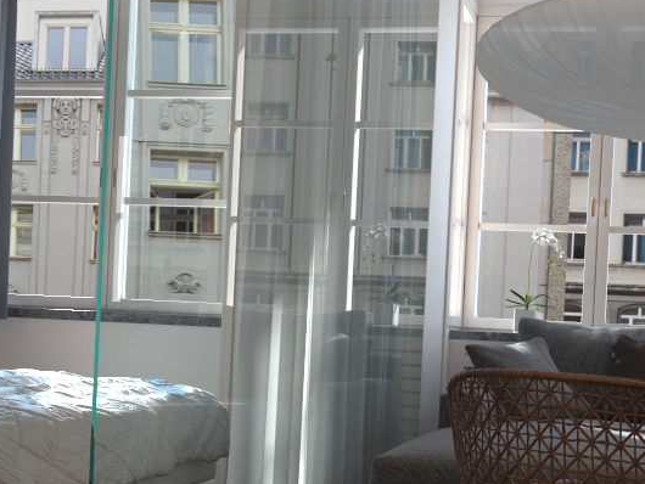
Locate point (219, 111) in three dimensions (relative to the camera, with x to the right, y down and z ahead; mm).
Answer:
(-231, -296, 2551)

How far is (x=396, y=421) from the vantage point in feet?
14.1

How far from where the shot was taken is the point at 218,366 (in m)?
2.56

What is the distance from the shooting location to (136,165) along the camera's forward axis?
2.17 m

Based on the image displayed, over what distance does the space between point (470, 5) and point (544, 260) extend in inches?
2256

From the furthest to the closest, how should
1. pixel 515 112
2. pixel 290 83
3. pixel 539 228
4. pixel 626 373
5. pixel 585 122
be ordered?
pixel 515 112 > pixel 539 228 > pixel 626 373 > pixel 585 122 > pixel 290 83

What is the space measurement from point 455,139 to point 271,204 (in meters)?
2.55

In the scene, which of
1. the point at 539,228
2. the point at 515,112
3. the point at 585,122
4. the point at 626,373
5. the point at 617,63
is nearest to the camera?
the point at 617,63

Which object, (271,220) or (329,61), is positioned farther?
(329,61)

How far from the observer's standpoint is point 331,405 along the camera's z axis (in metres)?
3.44

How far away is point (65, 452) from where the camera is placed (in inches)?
120

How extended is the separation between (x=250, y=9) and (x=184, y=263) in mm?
711

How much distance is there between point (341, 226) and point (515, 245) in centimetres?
6011

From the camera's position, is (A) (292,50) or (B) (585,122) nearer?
(A) (292,50)

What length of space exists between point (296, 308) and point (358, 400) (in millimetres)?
775

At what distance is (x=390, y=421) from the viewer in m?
4.20

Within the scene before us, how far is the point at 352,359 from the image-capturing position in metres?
3.66

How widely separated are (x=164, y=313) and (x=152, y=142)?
0.35 meters

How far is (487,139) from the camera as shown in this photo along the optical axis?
64.0 meters

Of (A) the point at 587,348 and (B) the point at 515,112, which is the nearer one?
(A) the point at 587,348

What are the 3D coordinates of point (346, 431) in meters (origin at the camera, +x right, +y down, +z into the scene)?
(0.08, 0.64, 3.61)

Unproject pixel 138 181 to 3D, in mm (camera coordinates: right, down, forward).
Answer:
(-355, -114, 2173)

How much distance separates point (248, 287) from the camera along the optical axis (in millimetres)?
2737
